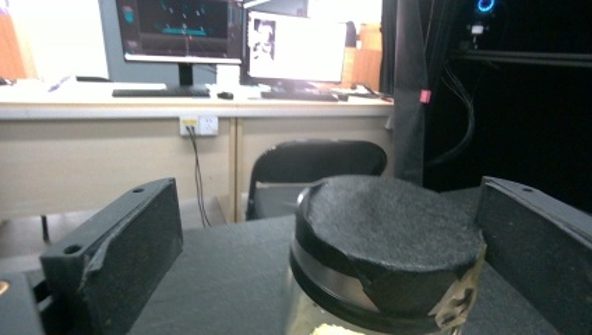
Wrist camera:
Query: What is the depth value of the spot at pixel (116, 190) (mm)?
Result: I'd estimate 1338 millimeters.
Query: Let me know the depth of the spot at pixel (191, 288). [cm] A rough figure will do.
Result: Maybe 19 centimeters.
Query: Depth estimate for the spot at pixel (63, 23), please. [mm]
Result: Approximately 3424 millimeters.
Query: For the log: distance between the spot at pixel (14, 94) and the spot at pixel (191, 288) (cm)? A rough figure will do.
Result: ~150 centimeters
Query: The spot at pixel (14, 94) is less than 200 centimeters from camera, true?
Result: Yep.
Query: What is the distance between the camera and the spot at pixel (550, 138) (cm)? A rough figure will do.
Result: It's roughly 111 centimeters from the lens.
